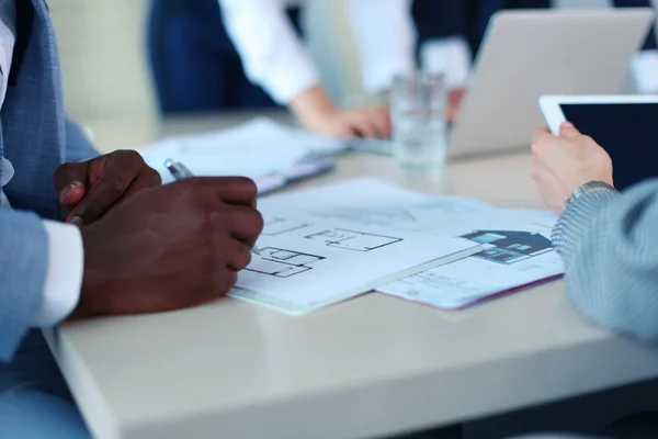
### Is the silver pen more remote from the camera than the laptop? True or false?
false

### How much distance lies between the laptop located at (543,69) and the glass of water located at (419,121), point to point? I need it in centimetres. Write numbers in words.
sixteen centimetres

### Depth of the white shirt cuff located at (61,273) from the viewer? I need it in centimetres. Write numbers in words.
ninety-six centimetres

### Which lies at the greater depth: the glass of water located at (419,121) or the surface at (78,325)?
the glass of water located at (419,121)

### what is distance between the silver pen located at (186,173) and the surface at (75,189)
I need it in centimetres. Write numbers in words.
ten centimetres

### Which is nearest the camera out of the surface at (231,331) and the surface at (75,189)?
the surface at (231,331)

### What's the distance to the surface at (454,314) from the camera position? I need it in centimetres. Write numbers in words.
ninety-seven centimetres

